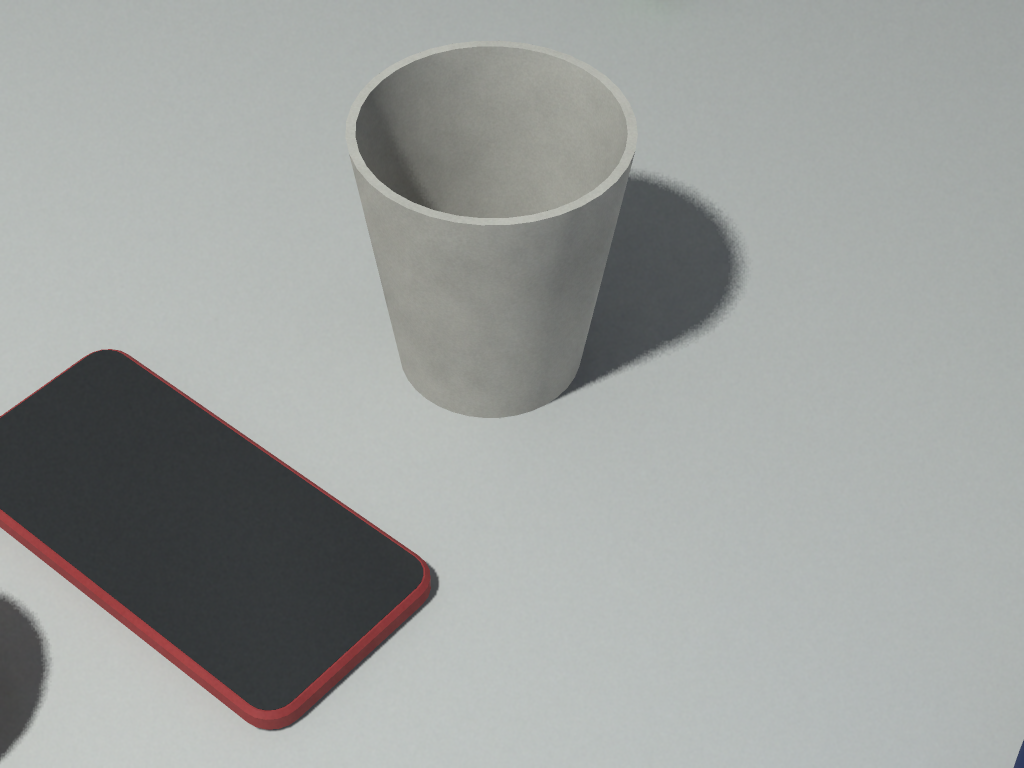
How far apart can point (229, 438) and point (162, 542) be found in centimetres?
4.5

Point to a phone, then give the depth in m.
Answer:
(200, 538), 0.545 m

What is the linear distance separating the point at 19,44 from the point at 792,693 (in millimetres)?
412

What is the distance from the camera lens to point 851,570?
55.0 centimetres

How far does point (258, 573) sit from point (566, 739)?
104 millimetres

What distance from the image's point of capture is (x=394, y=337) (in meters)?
0.616

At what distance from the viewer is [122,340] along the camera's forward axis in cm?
61.3

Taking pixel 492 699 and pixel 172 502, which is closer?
pixel 492 699

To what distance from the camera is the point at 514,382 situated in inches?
22.70

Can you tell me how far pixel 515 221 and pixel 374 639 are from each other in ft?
0.416

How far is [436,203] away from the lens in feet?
1.970

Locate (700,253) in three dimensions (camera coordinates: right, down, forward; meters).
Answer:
(0.067, -0.047, 0.647)

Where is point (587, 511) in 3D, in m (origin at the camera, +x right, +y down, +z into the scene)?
(0.023, 0.040, 0.565)

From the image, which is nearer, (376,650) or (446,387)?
(376,650)

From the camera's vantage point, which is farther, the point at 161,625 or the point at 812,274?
the point at 812,274

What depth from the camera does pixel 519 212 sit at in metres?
0.607

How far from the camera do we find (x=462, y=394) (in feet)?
1.911

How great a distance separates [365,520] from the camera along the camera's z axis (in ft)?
1.809
